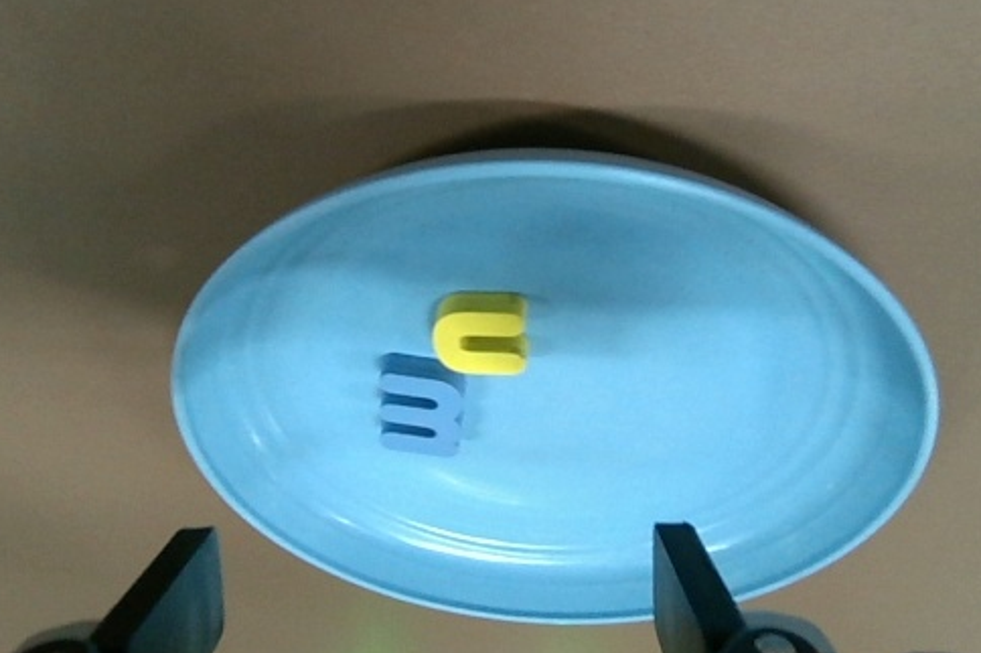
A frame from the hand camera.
**Question:** open gripper how much for the yellow letter located at <481, 329>? Answer in centimeters. Format: JSON
**Answer:** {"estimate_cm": 2.3}

**Question:** what depth is the blue letter located at <426, 404> at
Answer in centimeters. Format: JSON
**Answer:** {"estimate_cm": 22.4}

